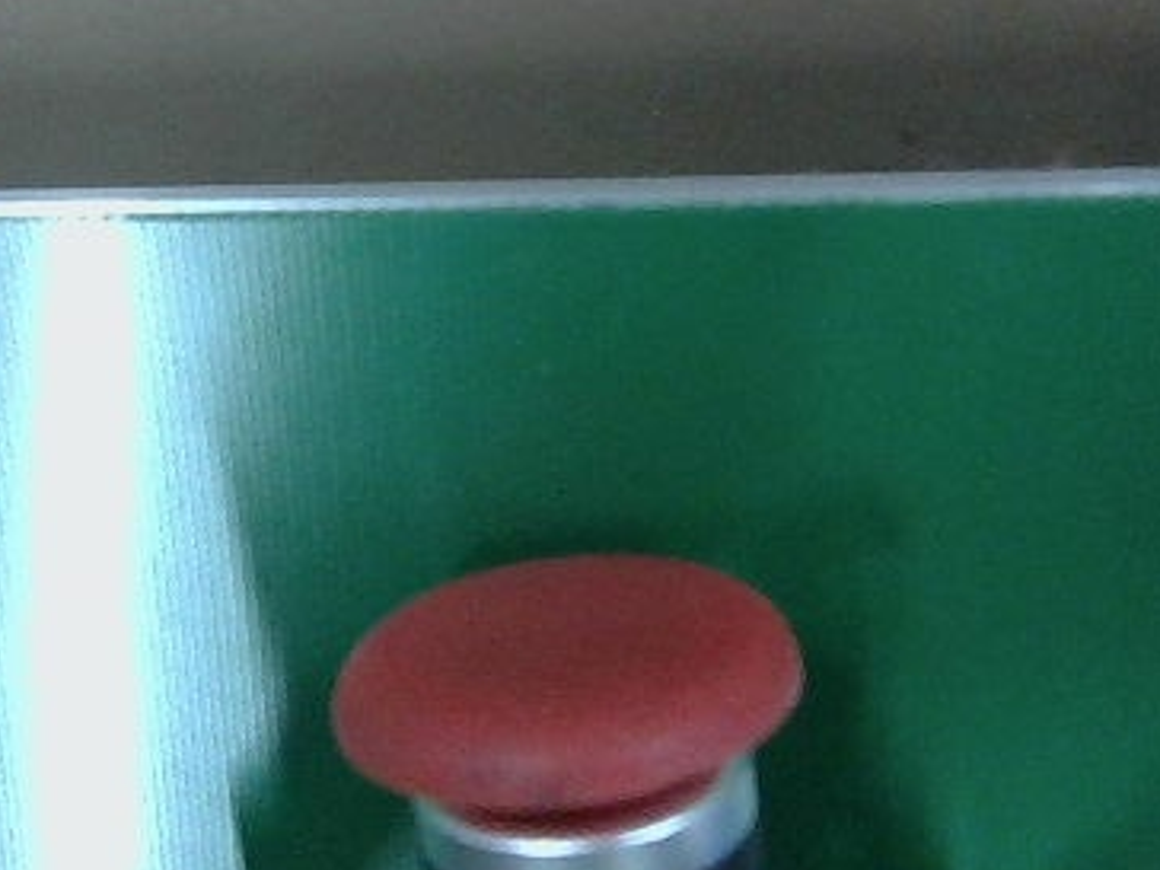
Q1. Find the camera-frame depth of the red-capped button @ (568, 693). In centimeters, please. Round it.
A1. 12 cm

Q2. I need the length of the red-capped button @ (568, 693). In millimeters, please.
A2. 40 mm

